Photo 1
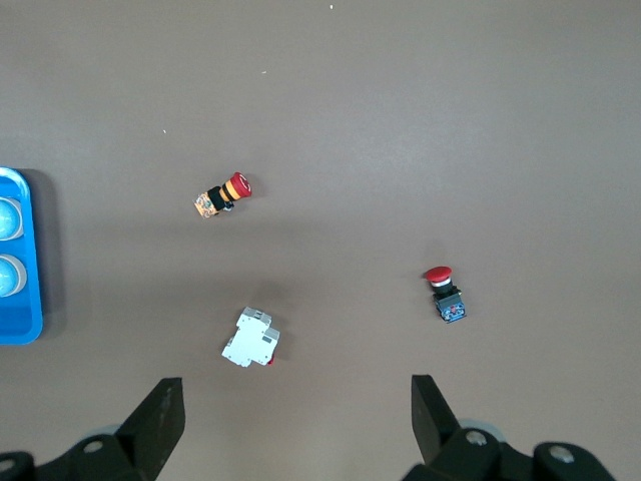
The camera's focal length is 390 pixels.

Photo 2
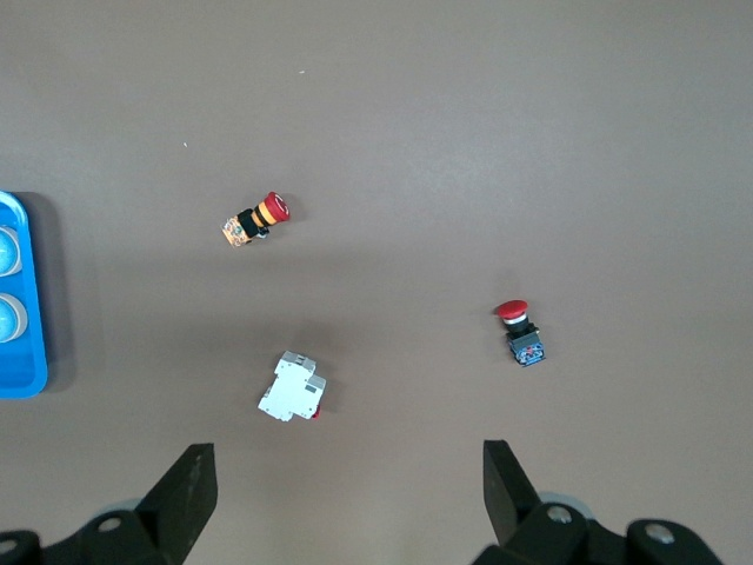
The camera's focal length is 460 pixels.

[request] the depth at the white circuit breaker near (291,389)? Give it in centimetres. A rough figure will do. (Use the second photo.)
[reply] 57
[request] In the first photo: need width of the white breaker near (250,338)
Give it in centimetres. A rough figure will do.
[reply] 6
